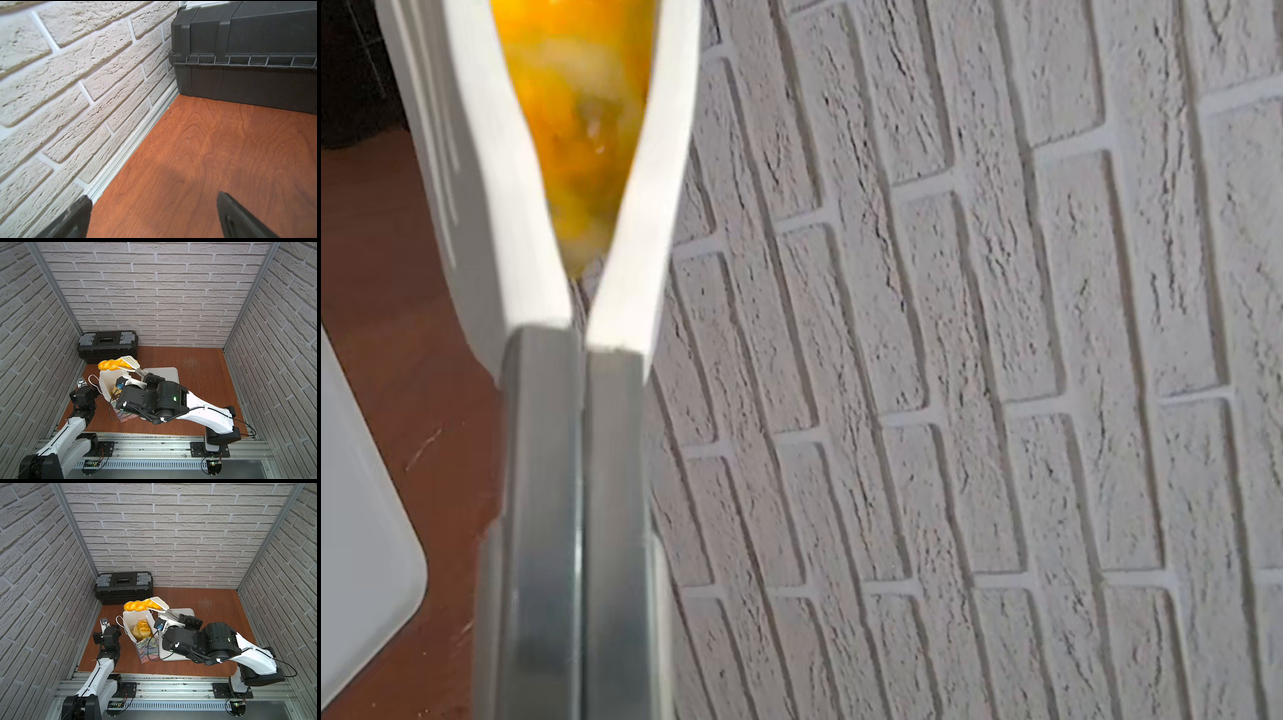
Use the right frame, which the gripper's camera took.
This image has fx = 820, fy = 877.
sensor-to-spot at <1121, 314> distance: 64 cm
the spot at <933, 560>/the spot at <373, 347> farther from lens: the spot at <933, 560>
depth of the spot at <1066, 20>: 60 cm
the spot at <1037, 572> ↔ the spot at <1144, 293> distance: 22 cm
depth to the spot at <717, 372>: 72 cm
the spot at <1144, 293> camera distance: 64 cm
the spot at <1037, 572> camera depth: 71 cm
